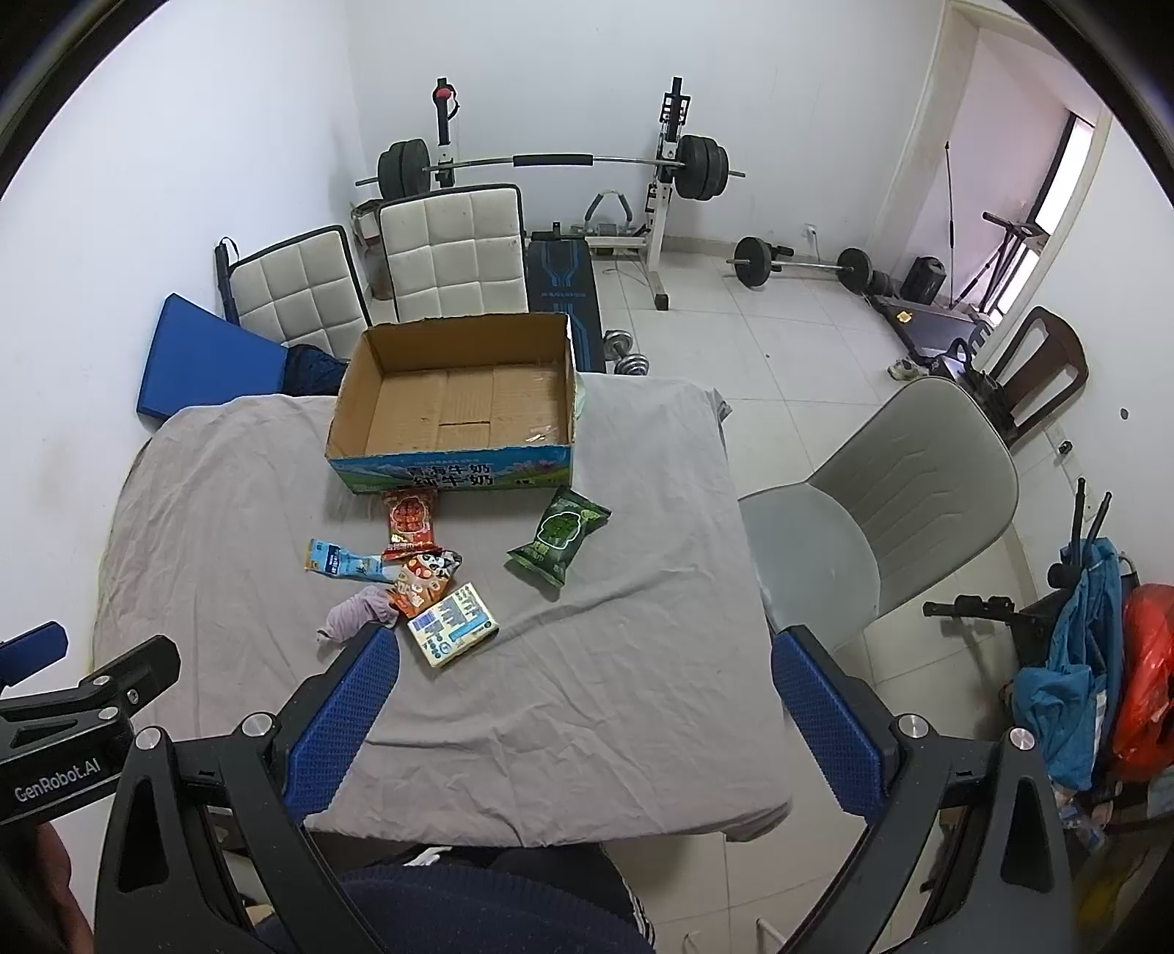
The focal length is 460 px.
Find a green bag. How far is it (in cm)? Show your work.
Pixel: (560, 536)
Endpoints: (532, 573), (585, 497)
Size in the image = √((585 − 532)² + (573 − 497)²) = 93 px
Actual size ≈ 12.0 cm
Distance = focal length × actual size / size in the image = 460 × 12.0 / 93 = 59.4 cm
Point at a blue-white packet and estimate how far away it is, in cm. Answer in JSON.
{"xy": [342, 562], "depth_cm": 53.6}
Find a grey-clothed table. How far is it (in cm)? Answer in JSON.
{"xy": [602, 690], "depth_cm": 48.9}
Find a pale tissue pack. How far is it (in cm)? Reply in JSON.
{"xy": [453, 622], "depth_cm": 48.2}
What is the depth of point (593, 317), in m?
1.662
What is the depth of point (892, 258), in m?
2.180
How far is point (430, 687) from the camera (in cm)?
47.5
